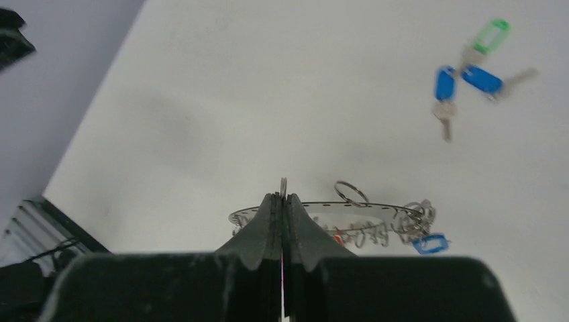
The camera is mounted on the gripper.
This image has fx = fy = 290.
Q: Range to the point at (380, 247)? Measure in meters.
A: 0.347 meters
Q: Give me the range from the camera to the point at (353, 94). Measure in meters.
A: 0.412 meters
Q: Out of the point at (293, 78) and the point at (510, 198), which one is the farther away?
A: the point at (293, 78)
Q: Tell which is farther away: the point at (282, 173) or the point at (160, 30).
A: the point at (160, 30)
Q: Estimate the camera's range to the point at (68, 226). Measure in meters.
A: 0.580 meters
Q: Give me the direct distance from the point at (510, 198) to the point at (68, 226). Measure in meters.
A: 0.741 meters
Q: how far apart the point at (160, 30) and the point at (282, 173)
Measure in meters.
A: 0.451 meters
